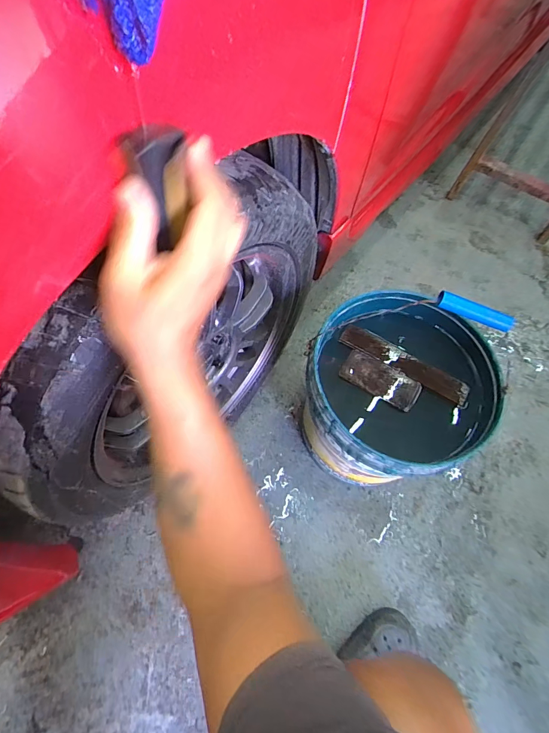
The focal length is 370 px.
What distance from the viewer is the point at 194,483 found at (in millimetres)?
308

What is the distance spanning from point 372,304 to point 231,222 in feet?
1.432

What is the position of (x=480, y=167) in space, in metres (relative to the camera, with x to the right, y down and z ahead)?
(0.707, -0.680, 1.274)

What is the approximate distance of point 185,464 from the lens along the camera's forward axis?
305 mm

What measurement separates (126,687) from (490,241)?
1.573m

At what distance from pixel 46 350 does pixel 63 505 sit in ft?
0.755

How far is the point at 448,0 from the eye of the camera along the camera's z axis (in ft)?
3.072

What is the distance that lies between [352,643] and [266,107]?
2.646 feet

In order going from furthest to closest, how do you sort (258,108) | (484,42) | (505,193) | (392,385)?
(505,193), (484,42), (392,385), (258,108)

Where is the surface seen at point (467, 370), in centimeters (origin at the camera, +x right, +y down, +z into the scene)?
(35.5, 0.7, 68.1)

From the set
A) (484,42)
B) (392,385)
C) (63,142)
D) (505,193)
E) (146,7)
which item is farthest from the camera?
(505,193)

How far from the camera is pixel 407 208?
4.231ft

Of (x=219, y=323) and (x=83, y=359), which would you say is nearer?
(x=83, y=359)

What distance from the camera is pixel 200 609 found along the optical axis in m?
0.310

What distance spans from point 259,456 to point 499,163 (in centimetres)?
132.0

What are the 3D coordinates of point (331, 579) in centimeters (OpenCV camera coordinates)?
(11.3, 42.1, 73.4)

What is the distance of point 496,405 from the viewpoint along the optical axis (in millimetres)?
591

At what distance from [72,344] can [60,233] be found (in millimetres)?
113

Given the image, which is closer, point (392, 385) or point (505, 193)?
point (392, 385)

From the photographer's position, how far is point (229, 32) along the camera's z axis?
0.265m

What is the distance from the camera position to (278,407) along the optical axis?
0.893m

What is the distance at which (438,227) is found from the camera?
4.116 feet

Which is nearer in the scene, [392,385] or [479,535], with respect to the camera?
[392,385]
